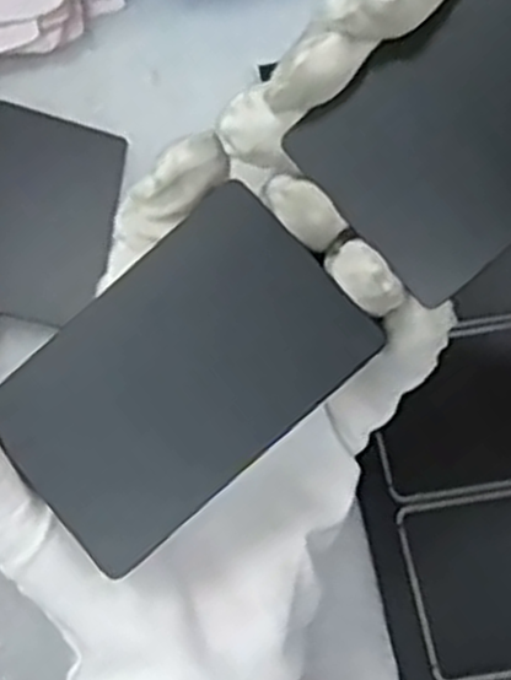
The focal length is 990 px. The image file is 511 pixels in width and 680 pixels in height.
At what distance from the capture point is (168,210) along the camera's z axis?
0.24 m

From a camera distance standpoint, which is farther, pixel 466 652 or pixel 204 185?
pixel 466 652

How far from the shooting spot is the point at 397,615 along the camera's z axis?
0.33 m

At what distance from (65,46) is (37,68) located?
0.02 m

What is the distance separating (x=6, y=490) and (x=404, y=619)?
15.5cm

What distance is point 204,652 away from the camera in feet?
0.83

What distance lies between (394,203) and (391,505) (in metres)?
0.14

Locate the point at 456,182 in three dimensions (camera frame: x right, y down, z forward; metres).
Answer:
(0.046, -0.036, 0.230)

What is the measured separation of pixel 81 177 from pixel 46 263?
1.58 inches

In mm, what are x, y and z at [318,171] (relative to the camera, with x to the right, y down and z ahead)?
(15, -40, 234)

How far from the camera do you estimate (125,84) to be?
397 mm

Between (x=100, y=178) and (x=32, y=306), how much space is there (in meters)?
0.06

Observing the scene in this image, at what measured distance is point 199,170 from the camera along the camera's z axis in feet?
0.78

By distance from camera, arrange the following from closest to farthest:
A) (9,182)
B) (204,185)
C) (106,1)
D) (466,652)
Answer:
(204,185) → (466,652) → (9,182) → (106,1)

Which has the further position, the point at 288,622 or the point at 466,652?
the point at 466,652

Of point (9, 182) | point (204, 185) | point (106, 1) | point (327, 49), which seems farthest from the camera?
point (106, 1)

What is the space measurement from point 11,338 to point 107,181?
0.07 m

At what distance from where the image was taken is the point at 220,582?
26.3 cm

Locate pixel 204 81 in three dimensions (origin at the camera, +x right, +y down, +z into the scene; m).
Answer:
(-0.021, -0.105, 0.398)

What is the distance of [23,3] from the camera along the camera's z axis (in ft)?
1.29

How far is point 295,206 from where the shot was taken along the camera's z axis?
23.1 centimetres

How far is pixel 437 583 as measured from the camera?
333mm
